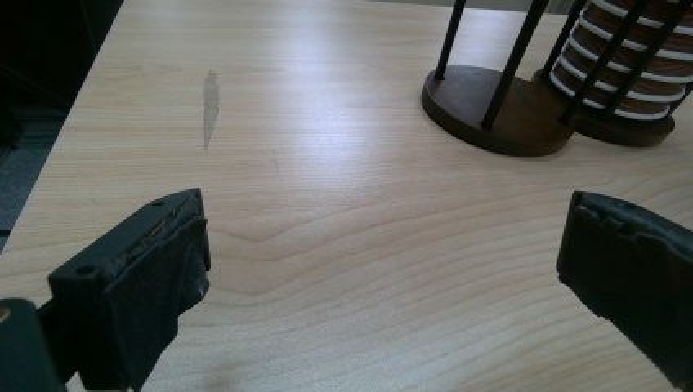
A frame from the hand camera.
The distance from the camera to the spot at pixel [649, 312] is 2.7 inches.
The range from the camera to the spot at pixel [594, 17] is 9.6 inches.
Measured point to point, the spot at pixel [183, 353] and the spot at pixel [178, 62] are 8.6 inches apart.
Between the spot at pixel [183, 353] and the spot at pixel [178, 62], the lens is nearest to the spot at pixel [183, 353].
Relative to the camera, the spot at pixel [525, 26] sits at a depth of 7.2 inches.
